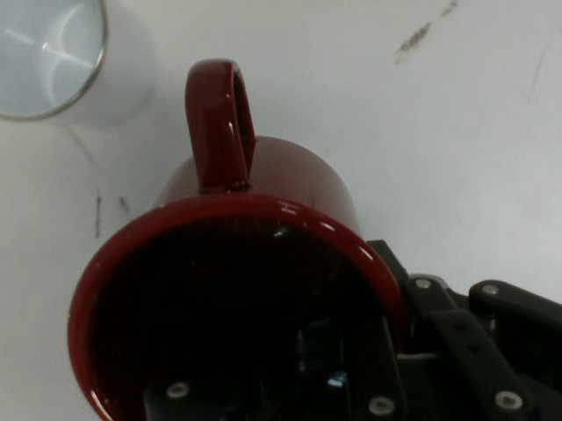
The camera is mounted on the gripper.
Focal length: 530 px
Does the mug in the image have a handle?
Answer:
Yes, it does.
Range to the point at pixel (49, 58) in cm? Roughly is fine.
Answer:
The depth of the point at pixel (49, 58) is 34 cm.
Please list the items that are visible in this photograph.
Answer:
A dark red mug, part of a clear cup or glass, black gripper parts and a marked white surface are visible.
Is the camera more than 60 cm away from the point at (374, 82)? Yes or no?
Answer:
No.
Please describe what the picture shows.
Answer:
The picture shows a close view of a dark red mug over a scuffed white surface, with a black gripper at the lower edge and a transparent vessel in the upper left corner.
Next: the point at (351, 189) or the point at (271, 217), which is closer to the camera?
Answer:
In the depth comparison of the point at (351, 189) and the point at (271, 217), the closer one is the point at (271, 217).
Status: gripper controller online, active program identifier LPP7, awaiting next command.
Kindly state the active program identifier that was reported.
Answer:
The active program identifier is LPP7.
